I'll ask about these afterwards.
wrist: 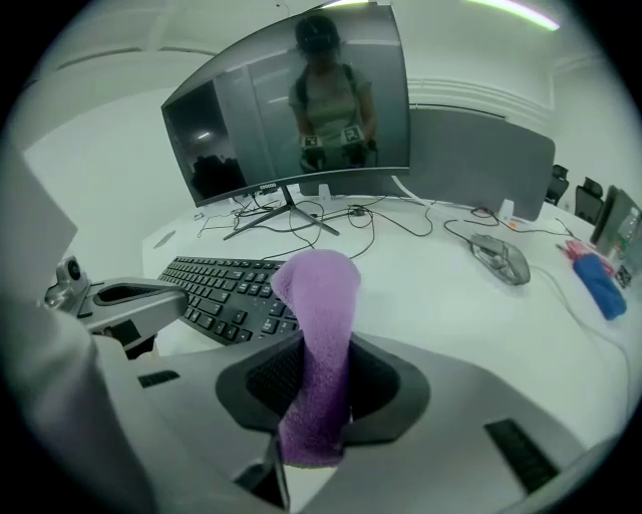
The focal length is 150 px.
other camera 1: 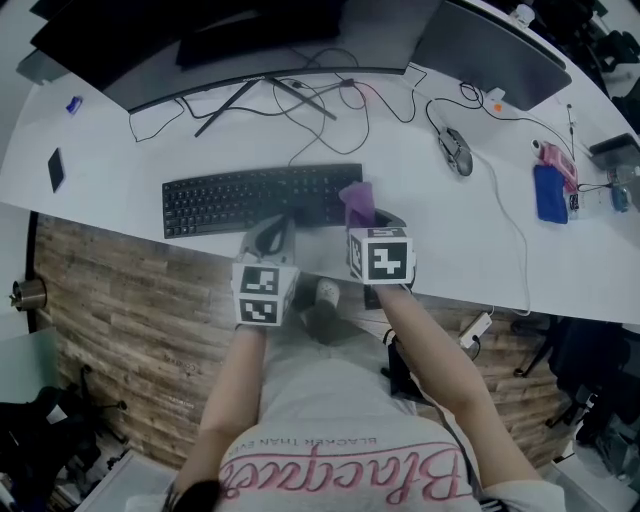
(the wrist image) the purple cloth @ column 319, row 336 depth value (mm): 89
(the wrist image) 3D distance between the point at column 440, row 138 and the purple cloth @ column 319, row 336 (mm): 465
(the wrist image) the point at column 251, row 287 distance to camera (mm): 176
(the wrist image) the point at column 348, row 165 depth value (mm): 269
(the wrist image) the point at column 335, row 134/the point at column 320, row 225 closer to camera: point at column 335, row 134
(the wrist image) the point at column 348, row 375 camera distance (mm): 84
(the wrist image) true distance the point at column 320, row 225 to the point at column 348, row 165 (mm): 139
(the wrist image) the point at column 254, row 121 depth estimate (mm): 234
